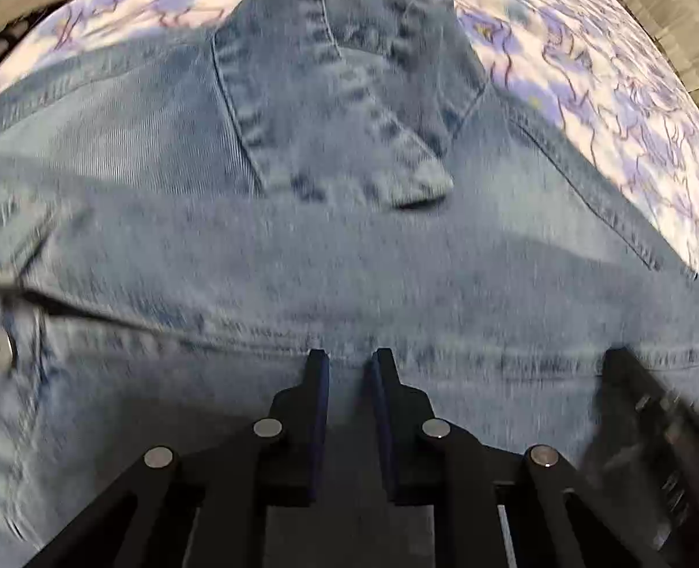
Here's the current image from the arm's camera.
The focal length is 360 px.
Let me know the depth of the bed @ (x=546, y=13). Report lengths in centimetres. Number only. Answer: 26.5
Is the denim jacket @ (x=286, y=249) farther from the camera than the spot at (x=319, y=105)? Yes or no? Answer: no
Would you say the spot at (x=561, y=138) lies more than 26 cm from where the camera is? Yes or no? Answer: no
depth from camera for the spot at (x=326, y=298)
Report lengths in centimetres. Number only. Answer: 12.4
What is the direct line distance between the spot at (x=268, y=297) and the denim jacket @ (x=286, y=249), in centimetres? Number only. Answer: 1.9
